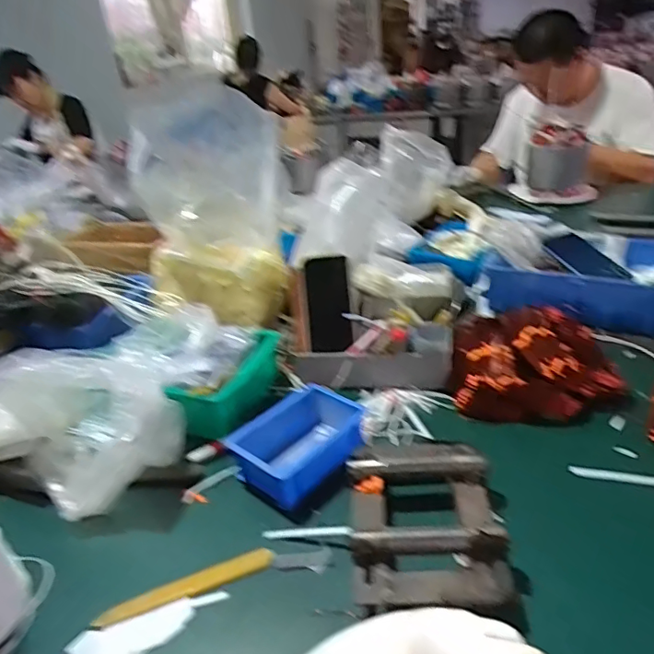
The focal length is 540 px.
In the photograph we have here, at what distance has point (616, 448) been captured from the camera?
62.0 centimetres

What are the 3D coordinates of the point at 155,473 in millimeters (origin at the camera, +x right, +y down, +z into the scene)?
(-201, 172, 630)

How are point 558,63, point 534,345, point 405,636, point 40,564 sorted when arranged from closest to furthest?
point 405,636, point 40,564, point 534,345, point 558,63

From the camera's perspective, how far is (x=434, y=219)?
141.8cm

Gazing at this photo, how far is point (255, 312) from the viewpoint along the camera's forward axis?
33.81 inches

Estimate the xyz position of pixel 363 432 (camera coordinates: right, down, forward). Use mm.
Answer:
(45, 132, 671)

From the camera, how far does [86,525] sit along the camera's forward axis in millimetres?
578

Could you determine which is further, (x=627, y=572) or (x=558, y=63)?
(x=558, y=63)

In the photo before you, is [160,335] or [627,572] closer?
[627,572]

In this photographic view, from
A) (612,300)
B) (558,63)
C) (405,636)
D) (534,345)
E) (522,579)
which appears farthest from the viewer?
(558,63)

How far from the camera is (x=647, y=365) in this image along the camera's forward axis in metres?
0.76

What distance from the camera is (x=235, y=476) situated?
2.052 ft

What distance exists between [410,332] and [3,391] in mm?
522

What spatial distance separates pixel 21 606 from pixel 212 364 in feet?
1.04

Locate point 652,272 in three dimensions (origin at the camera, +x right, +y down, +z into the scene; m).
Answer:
(0.561, -0.094, 0.926)

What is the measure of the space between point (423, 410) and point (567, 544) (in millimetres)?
239

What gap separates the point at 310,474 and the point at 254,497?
66mm

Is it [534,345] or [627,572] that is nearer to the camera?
[627,572]

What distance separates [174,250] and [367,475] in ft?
1.79

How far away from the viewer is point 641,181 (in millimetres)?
1576

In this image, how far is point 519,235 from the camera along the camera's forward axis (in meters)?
0.92

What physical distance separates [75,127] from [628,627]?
2460 millimetres

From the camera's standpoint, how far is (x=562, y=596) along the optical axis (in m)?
0.51
